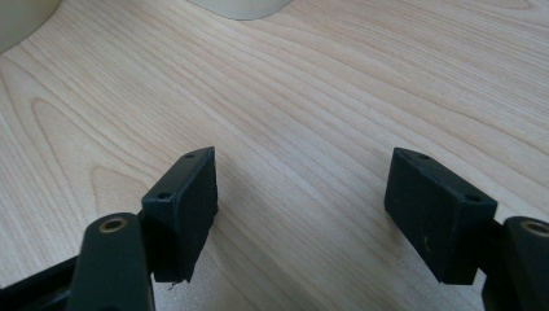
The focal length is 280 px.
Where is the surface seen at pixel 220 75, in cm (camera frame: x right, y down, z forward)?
(-2.7, -4.2, 14.5)

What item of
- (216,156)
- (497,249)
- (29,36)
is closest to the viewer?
(497,249)

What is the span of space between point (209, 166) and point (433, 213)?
6.5 centimetres

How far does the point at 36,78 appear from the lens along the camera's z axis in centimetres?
15.0

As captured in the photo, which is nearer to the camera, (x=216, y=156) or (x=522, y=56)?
(x=216, y=156)

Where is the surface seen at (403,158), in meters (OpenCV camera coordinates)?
(0.039, 0.001, 0.084)

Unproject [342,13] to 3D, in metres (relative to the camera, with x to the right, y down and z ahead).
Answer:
(0.041, -0.084, 0.165)

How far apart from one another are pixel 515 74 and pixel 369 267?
123mm

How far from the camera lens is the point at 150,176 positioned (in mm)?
118

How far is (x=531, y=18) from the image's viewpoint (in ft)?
0.510

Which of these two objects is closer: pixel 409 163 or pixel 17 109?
pixel 409 163

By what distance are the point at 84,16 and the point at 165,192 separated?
0.173 meters

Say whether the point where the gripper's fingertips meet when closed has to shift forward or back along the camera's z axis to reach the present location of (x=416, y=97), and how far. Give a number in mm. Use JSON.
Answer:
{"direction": "forward", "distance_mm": 20}

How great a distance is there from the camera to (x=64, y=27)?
0.171 metres

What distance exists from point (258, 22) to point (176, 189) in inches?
5.13

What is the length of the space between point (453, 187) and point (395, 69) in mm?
92

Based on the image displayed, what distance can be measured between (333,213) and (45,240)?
11.0 centimetres

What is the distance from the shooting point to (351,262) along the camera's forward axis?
0.098 m

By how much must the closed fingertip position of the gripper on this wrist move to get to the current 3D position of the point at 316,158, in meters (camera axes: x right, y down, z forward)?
(0.009, -0.007, 0.006)

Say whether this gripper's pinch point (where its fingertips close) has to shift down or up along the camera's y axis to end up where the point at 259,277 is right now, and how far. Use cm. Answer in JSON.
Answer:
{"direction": "down", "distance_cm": 3.4}

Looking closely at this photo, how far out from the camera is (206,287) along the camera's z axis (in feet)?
0.314

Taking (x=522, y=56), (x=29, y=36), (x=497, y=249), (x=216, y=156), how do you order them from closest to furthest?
(x=497, y=249), (x=216, y=156), (x=522, y=56), (x=29, y=36)

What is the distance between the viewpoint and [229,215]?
0.108m

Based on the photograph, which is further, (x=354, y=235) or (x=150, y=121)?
(x=150, y=121)

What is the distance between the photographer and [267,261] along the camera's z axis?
9.9 cm

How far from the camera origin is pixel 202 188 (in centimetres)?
8.2

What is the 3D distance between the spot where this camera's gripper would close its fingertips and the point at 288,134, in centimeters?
2.2
